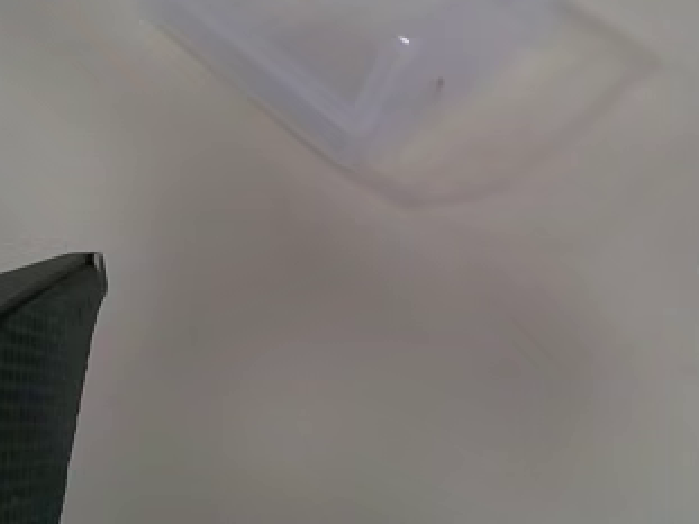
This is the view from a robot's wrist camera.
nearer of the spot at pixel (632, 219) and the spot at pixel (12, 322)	The spot at pixel (12, 322)
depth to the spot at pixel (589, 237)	21.9 centimetres
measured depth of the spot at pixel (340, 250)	20.3 centimetres
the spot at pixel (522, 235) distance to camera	21.5 centimetres
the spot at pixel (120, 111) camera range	22.4 centimetres
